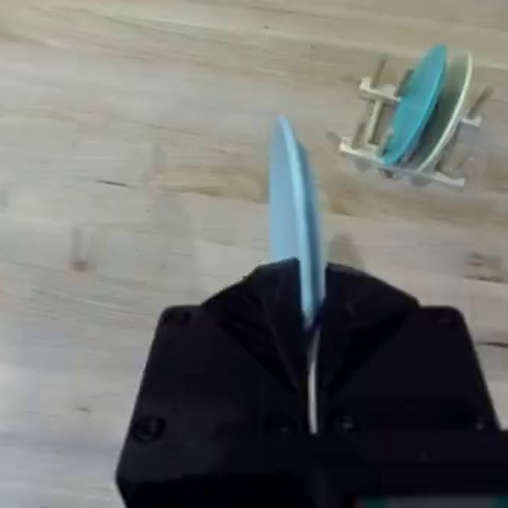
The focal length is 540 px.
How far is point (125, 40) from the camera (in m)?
0.561
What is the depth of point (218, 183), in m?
0.529
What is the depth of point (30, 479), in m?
0.464
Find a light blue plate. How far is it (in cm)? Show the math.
Location: (421, 89)
Edges: (391, 164), (439, 44)
Size in the image = √((439 − 391)² + (164 − 44)²) = 129 px
Real size ≈ 11.0 cm
Depth = focal length × real size / size in the image = 540 × 11.0 / 129 = 46.0 cm
